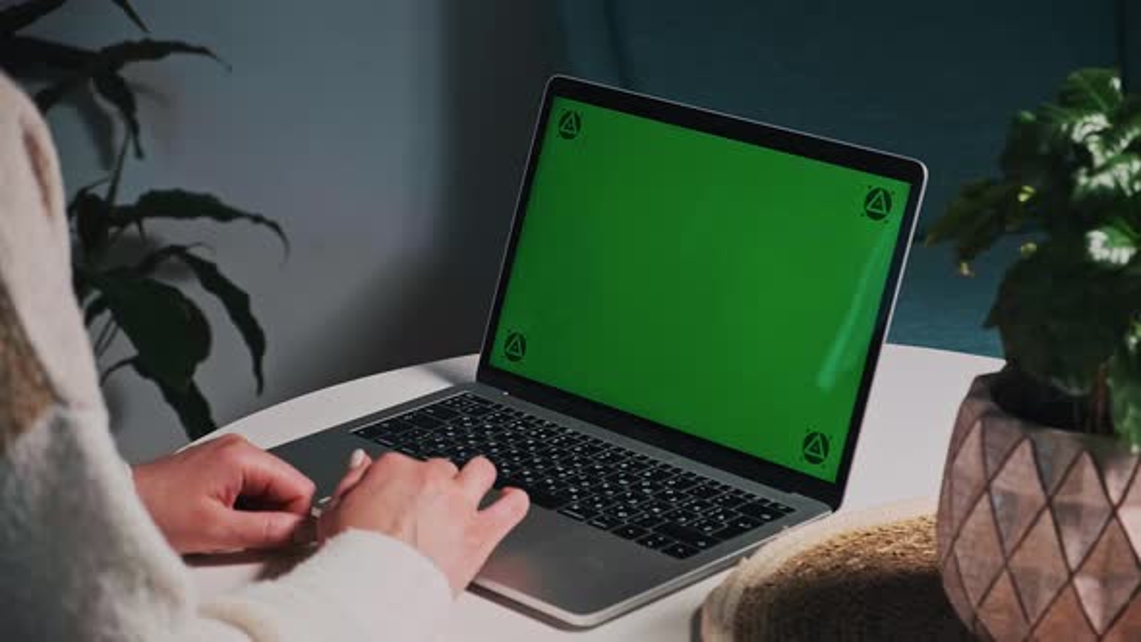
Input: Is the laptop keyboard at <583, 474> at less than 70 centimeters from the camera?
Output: No.
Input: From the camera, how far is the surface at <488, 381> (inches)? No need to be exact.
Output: Roughly 69 inches.
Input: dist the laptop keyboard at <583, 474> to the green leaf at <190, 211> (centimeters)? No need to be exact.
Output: Roughly 95 centimeters.
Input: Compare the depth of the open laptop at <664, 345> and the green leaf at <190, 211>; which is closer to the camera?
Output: The open laptop.
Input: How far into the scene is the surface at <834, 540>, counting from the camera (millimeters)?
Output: Roughly 1504 millimeters.
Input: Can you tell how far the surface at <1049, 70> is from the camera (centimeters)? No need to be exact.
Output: Roughly 263 centimeters.
